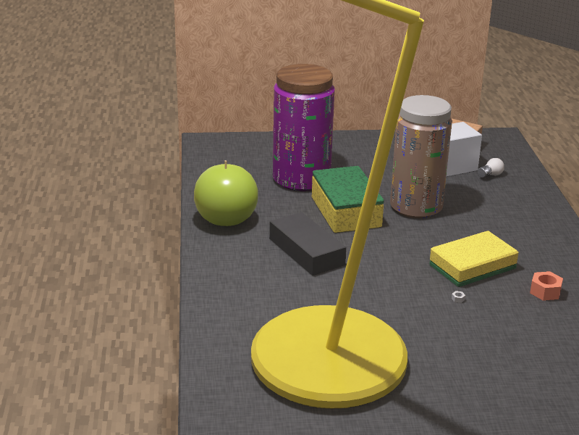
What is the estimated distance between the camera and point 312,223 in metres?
1.224

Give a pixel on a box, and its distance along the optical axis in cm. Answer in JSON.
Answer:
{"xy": [307, 243], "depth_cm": 118.2}

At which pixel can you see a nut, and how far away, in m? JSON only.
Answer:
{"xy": [458, 296], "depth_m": 1.126}

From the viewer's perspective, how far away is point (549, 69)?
403.5cm

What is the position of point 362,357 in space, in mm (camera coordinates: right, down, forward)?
(72, 139, 1008)

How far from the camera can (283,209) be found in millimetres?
1306

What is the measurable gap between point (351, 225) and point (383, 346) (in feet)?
0.855

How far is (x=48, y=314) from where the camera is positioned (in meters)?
2.497

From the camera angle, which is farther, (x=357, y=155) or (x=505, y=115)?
(x=505, y=115)

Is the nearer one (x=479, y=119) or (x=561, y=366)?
(x=561, y=366)

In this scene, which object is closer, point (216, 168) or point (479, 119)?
point (216, 168)

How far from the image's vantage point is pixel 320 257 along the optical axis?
45.81 inches

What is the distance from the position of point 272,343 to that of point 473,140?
0.507 metres

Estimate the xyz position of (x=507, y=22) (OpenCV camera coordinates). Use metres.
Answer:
(0.951, -0.850, 4.425)

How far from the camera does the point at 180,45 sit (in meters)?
1.695

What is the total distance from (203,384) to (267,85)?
84.6 cm

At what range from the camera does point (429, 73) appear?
1.759 meters

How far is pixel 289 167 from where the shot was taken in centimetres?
133.3

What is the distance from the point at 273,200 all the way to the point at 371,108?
511 millimetres
